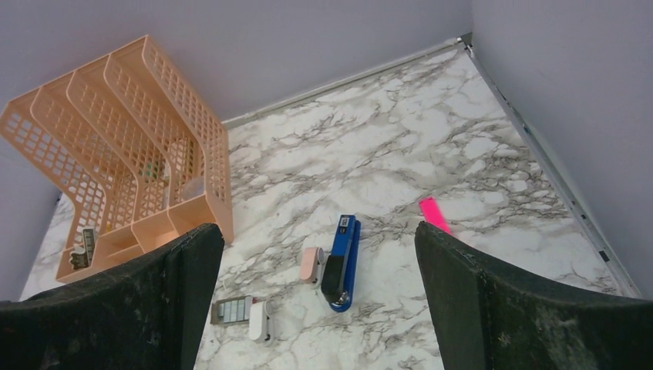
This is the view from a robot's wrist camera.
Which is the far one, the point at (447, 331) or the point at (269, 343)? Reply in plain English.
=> The point at (269, 343) sits farther back.
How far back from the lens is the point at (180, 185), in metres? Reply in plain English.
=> Its depth is about 0.733 m.
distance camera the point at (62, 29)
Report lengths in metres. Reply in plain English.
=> Roughly 0.625 m from the viewpoint.
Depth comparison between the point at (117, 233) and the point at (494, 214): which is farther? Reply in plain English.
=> I'd go with the point at (117, 233).
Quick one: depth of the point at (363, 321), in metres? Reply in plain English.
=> That's 0.492 m.
